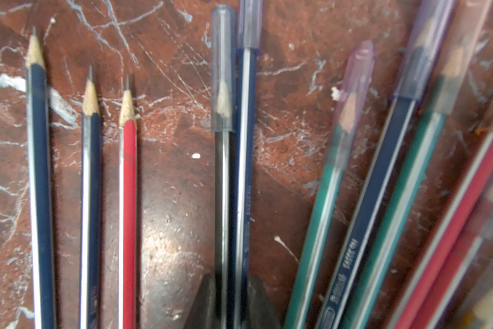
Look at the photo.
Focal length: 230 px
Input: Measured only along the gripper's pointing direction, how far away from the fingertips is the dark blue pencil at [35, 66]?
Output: Roughly 38 millimetres.
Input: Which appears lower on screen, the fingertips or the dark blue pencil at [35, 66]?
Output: In the photo, the fingertips appear lower than the dark blue pencil at [35, 66].
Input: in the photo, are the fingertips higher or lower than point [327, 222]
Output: The fingertips are lower in the photo.
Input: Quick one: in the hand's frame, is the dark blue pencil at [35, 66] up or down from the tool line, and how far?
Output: Roughly 76 millimetres up.
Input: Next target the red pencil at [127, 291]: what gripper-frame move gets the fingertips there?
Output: The red pencil at [127, 291] is 44 millimetres to the left, 3 millimetres down and 1 millimetre back.
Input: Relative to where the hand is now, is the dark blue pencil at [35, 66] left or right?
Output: Easy: left.
